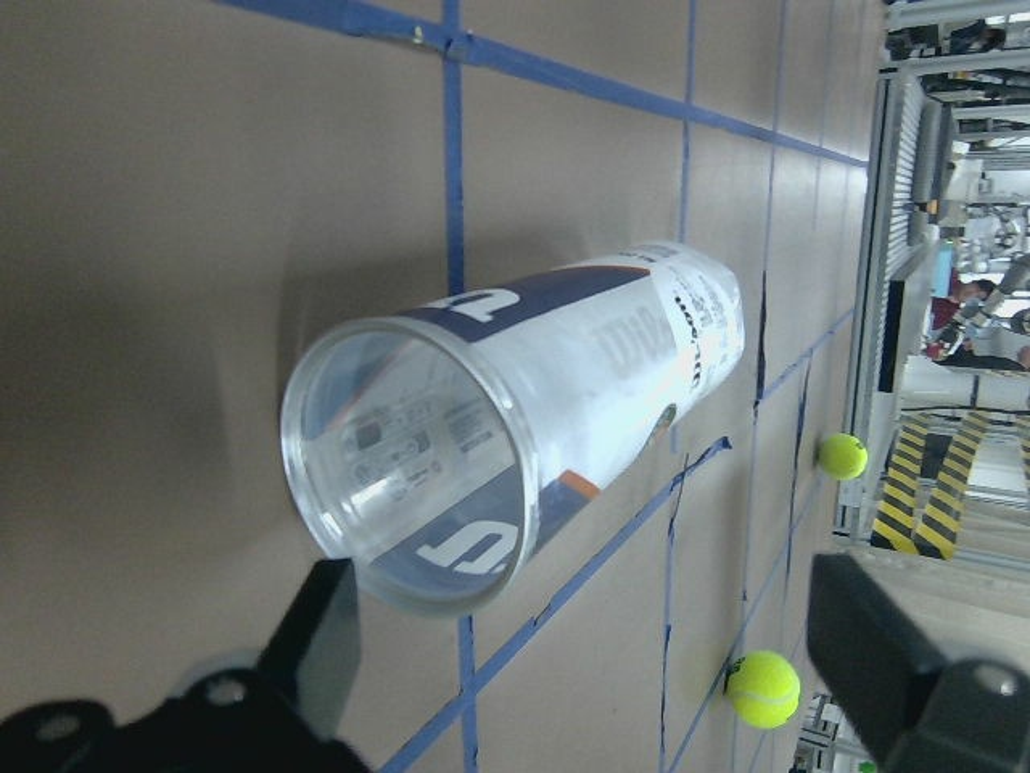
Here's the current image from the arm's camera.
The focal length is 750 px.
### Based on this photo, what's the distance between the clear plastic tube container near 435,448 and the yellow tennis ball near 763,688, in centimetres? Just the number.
57.8

